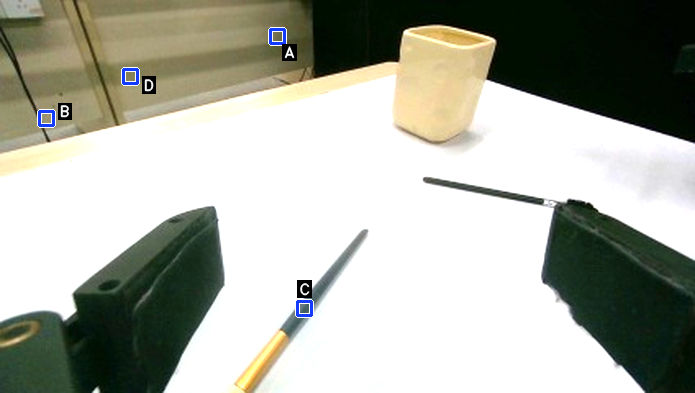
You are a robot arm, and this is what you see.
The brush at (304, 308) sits 22 cm from the camera.
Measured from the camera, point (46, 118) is 115 cm away.
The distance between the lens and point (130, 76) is 128 cm.
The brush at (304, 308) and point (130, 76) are 140 cm apart.
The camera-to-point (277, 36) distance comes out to 163 cm.
